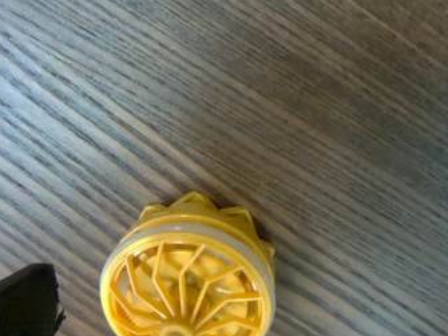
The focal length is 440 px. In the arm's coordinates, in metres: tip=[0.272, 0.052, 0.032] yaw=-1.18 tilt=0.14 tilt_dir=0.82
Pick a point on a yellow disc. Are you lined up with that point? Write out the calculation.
Yellow disc: at (187, 279)
Going straight down, the gripper lands at: (272, 194)
Offset right in the picture ~ -0.023 m
Offset up in the picture ~ -0.016 m
Picture right, in the arm's axes = (cos(yaw), sin(yaw)) = (cos(-1.18), sin(-1.18)) = (0.381, -0.925)
Picture up, in the arm's axes = (-sin(yaw), cos(yaw)) = (0.925, 0.381)
Move = offset right * picture right + offset up * picture up = -0.023 * (0.381, -0.925) + (-0.016) * (0.925, 0.381) = (-0.024, 0.015) m
New position = tip + move = (0.272, 0.052) + (-0.024, 0.015) = (0.248, 0.067) m
Distance to move = sqrt((-0.024)**2 + 0.015**2) = 0.028 m
Lined up (within 0.02 m)? 0.028 >= 0.02, so no
